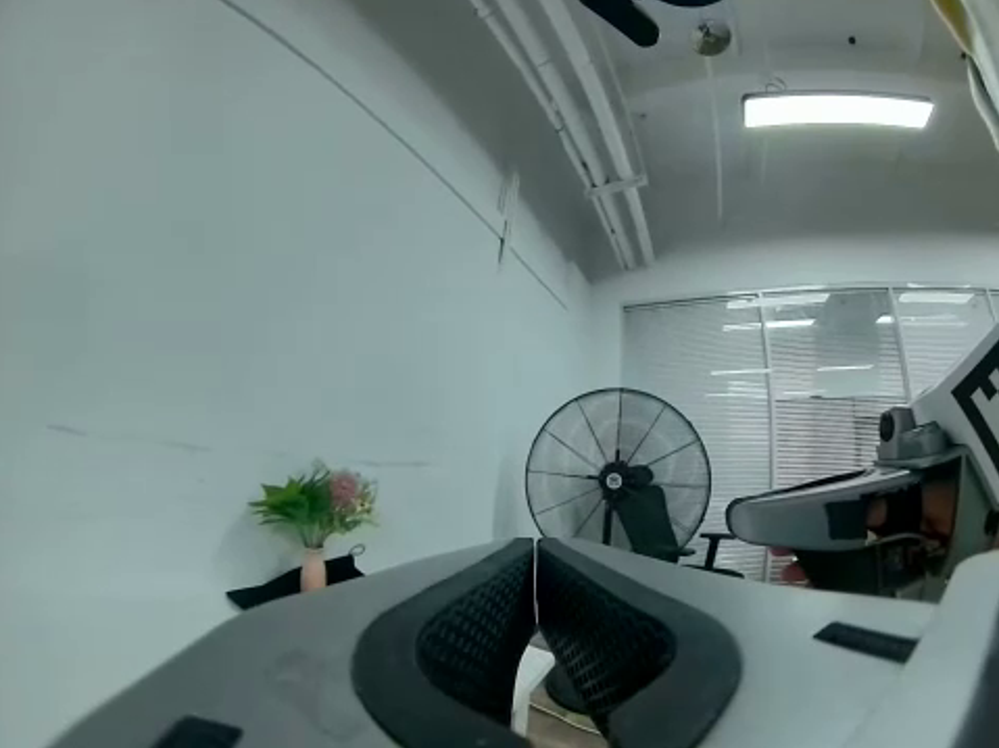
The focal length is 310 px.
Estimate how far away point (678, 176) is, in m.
2.34
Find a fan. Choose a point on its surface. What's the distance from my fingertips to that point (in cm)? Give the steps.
Where the fingertips would meet: at (550, 530), depth ≈ 11.0 cm
Fan: at (616, 467), depth ≈ 124.4 cm
Forward = object depth − fingertip depth = 124.4 − 11.0 = 113.4 cm
Right of the fingertips ≈ 35.1 cm
Down from the fingertips ≈ 28.1 cm
Distance = √(forward² + right² + down²) = √(113.4² + 35.1² + 28.1²) = 122.0 cm
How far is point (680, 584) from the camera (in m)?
0.07
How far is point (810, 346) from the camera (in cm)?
179.1
